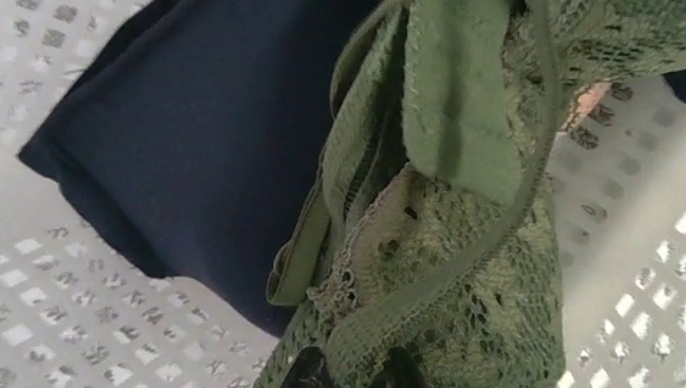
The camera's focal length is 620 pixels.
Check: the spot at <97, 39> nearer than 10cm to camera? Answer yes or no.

No

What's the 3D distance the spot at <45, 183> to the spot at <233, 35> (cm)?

~12.5cm

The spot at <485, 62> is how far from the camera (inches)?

~4.0in

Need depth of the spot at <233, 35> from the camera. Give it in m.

~0.160m

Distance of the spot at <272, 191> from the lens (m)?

~0.168m

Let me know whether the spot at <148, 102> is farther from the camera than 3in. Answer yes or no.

Yes

